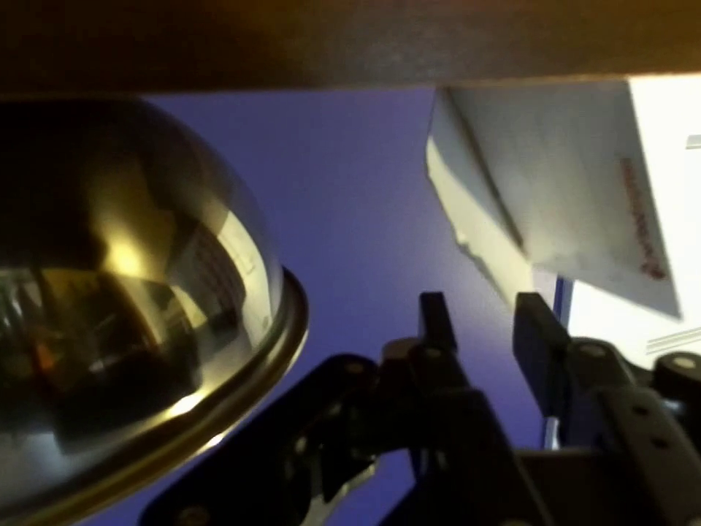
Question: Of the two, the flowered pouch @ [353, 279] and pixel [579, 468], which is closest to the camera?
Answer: I can't see the flowered pouch here.

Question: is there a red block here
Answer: no

Question: I need to know which is nearer the camera, pixel [299, 204] or pixel [426, 303].
Answer: The nearer one is pixel [426, 303].

